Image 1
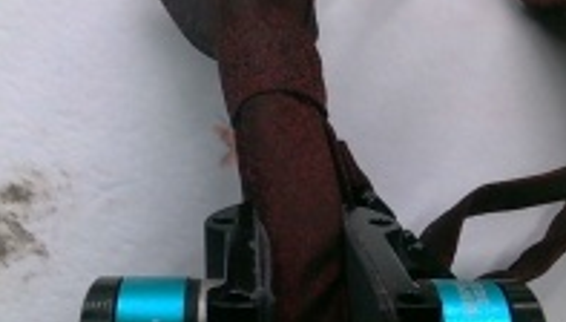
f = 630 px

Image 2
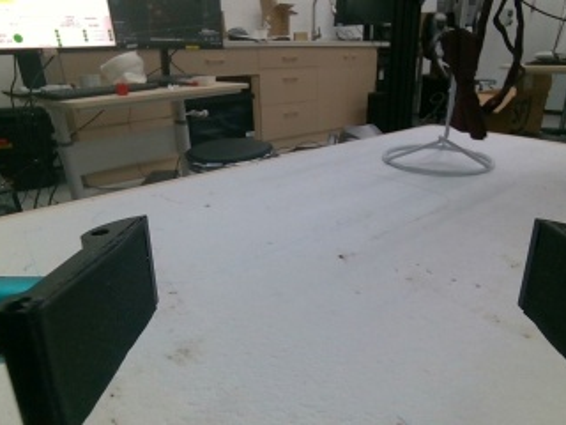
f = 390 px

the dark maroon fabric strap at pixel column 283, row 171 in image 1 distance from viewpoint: 9.5 cm
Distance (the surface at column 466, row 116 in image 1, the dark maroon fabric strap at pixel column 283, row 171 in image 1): 7.5 cm
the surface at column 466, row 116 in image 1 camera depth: 15.5 cm
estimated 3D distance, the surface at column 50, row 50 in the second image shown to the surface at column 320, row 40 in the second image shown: 237.9 cm
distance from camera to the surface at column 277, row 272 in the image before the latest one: 9.2 cm
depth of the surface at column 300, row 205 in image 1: 9.4 cm
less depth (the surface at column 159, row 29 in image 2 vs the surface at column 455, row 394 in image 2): the surface at column 455, row 394 in image 2
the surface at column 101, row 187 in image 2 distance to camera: 217.6 cm
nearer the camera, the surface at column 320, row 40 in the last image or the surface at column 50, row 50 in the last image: the surface at column 50, row 50 in the last image
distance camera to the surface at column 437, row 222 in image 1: 13.8 cm
